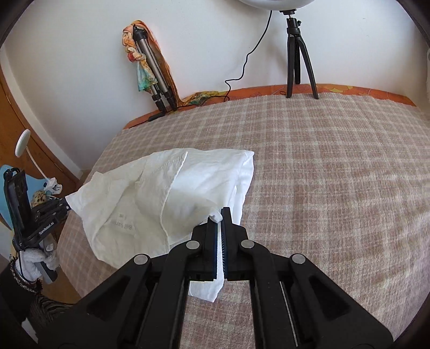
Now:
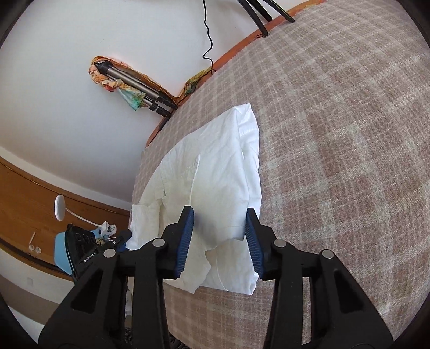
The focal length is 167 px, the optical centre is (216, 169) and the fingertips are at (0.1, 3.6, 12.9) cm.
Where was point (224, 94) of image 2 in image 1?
[231, 127]
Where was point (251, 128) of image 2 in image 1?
[248, 173]
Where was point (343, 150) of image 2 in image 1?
[310, 219]
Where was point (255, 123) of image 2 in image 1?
[252, 170]
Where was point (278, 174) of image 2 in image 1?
[257, 217]
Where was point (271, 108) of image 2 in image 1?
[269, 164]
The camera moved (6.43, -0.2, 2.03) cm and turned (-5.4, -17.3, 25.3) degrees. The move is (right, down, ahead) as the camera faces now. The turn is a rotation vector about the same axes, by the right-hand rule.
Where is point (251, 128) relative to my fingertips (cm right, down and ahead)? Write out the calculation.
Match in image 1: (248, 173)
Lens distortion: small
Corrected for the turn = (248, 173) rotated by (5.4, 17.3, -25.3) degrees = (299, 130)
Shift in x = 299 − 251 = 48 px
Pixels from centre = 299 − 216 = 83 px
Depth = (focal length × move right − pixels from centre × move ahead) / shift = (167 × 6.43 − 83 × 2.03) / 48 = (1073.81 − 168.49) / 48 = 905.32 / 48 = 18.9 cm
Right of the camera ≈ 4.1 cm
Down from the camera ≈ -4.8 cm
From the fingertips = (right, down, depth) − fingertips = (4.1, -4.8, 18.9) − (0.1, 3.6, 12.9) = (4.0, -8.4, 6.0) cm
Would closing now pinch that exact spot? no
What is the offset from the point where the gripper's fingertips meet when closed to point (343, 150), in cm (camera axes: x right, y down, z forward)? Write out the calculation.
Match in image 1: (310, 219)
Lens distortion: noticeable, but triangulation still works here
Corrected for the turn = (310, 219) rotated by (5.4, 17.3, -25.3) degrees = (403, 145)
Shift in x = 403 − 343 = 60 px
Pixels from centre = 403 − 216 = 187 px
Depth = (focal length × move right − pixels from centre × move ahead) / shift = (167 × 6.43 − 187 × 2.03) / 60 = (1073.81 − 379.61) / 60 = 694.2 / 60 = 11.6 cm
Right of the camera ≈ 11.3 cm
Down from the camera ≈ -1.7 cm
From the fingertips = (right, down, depth) − fingertips = (11.3, -1.7, 11.6) − (0.1, 3.6, 12.9) = (11.2, -5.3, -1.3) cm
Would closing now pinch that exact spot? no
